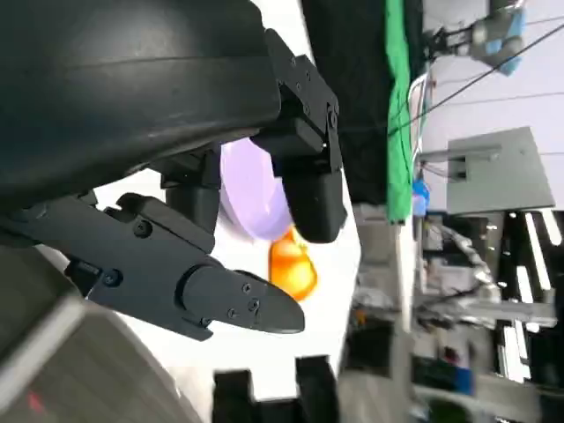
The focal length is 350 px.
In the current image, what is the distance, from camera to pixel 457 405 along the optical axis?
12.198 feet

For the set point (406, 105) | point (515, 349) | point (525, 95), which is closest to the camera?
point (406, 105)

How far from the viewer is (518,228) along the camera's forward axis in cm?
359.9

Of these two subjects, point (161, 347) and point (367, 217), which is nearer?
point (161, 347)

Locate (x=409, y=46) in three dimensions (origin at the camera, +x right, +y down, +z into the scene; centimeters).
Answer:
(34.6, -47.3, 97.4)

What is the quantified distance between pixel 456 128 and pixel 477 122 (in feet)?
0.352

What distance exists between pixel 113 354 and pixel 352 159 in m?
0.803

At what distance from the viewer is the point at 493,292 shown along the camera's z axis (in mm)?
2020

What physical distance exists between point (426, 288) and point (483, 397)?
2.002 m

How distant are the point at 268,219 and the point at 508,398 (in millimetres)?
4370

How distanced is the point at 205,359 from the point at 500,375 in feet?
14.482

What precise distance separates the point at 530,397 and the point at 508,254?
57.78 inches

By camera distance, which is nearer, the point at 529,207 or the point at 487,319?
the point at 529,207

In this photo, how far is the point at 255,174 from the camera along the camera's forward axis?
1.326ft

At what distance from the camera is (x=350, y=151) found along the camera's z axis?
92.8 cm

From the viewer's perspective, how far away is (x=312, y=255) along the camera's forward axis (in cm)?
56.6

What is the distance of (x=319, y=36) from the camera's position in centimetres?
77.6

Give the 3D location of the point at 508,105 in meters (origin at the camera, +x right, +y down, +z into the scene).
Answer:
(1.196, -0.584, 1.855)

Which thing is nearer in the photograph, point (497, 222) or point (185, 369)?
point (185, 369)

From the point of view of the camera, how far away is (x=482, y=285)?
204.6 centimetres

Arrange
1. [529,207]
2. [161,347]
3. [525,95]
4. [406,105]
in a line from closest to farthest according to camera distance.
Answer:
[161,347] → [406,105] → [529,207] → [525,95]

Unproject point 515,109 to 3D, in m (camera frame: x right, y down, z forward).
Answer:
(1.234, -0.560, 1.855)

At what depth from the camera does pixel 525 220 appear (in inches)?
139.03
